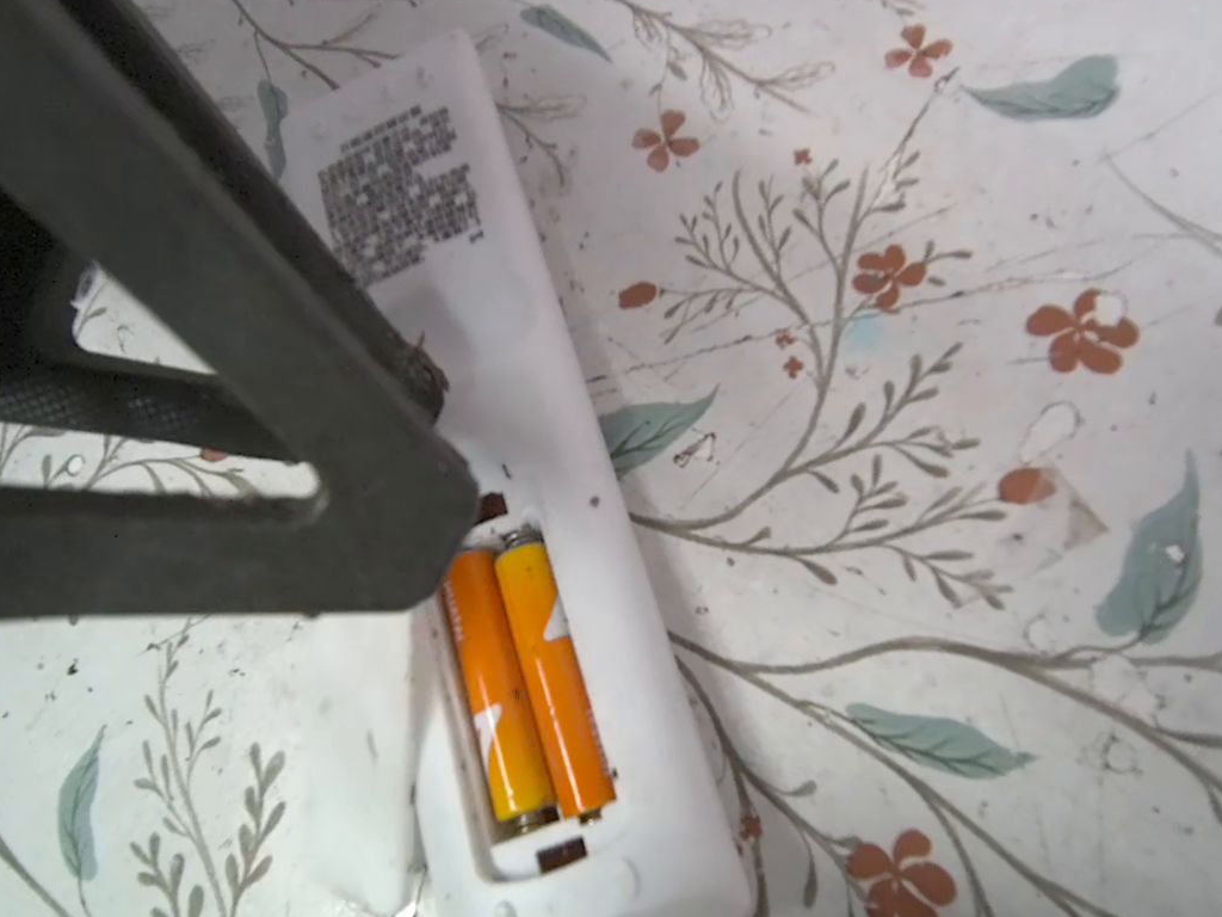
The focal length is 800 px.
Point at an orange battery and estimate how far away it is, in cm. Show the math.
Pixel: (524, 568)
Opposite edges: (513, 534), (590, 812)
Apparent size = √((590 - 513)² + (812 - 534)²) = 288 px
Real size ≈ 4.5 cm
Depth = focal length · real size / apparent size = 800 · 4.5 / 288 = 12.5 cm
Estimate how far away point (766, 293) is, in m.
0.163
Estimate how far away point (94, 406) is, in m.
0.126
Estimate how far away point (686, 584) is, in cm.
15.1
